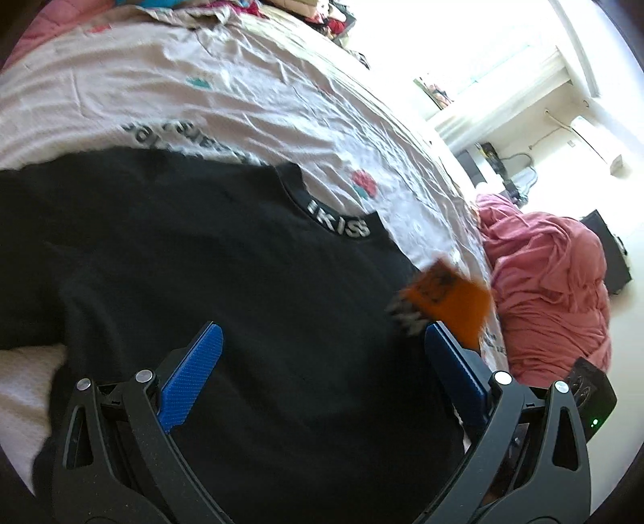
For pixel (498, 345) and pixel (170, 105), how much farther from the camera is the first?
Roughly 29.2 cm
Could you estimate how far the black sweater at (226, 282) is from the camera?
Roughly 16.3 cm
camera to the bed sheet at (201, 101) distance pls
Roughly 22.4 cm
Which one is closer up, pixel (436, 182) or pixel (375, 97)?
Pixel (436, 182)
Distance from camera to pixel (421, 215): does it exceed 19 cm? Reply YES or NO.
YES
